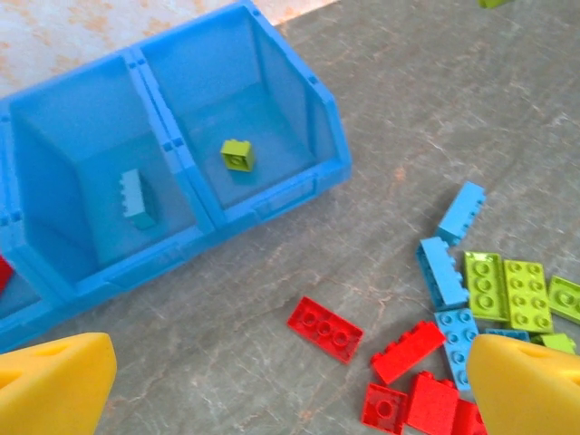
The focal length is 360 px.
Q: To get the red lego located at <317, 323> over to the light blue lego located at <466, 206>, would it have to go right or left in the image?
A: Right.
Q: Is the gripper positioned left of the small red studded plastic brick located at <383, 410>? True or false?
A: True.
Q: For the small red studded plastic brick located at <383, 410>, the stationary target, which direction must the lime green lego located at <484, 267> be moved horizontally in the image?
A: Left.
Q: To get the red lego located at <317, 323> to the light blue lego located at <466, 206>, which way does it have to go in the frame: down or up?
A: Up.
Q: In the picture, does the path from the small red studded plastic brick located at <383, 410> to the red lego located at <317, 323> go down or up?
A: Up.
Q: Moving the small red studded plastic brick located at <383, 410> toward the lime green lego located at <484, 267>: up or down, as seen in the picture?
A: Up.
